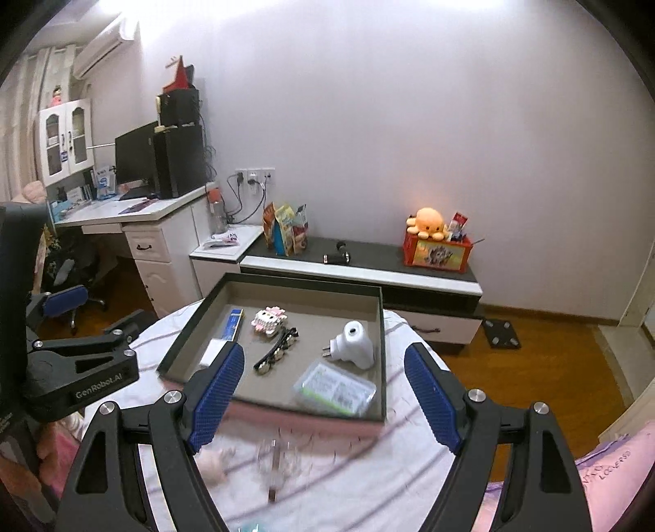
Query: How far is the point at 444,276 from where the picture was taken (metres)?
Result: ~1.123 m.
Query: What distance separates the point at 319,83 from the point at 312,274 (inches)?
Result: ~37.6 in.
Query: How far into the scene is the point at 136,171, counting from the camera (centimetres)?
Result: ~118.8 cm.
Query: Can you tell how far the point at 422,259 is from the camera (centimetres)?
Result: ~116.7 cm.
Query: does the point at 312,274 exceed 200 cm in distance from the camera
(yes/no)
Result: No.
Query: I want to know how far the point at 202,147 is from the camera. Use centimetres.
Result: ~116.8 cm.
